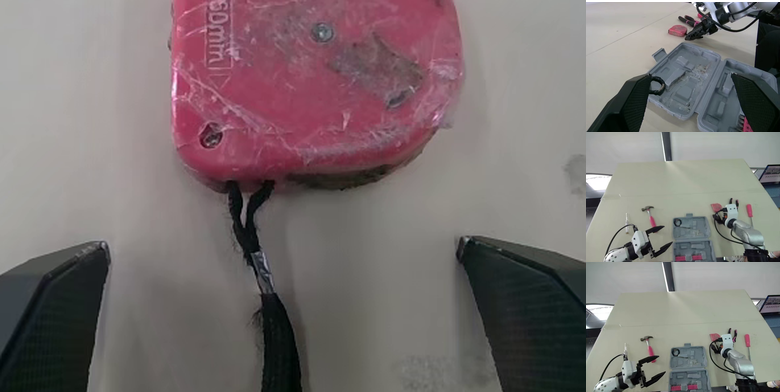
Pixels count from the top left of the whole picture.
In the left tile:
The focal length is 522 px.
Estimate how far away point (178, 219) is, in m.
0.108
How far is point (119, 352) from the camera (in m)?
0.100
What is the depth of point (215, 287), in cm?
10.3
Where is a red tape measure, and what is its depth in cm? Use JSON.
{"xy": [312, 48], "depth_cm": 10.3}
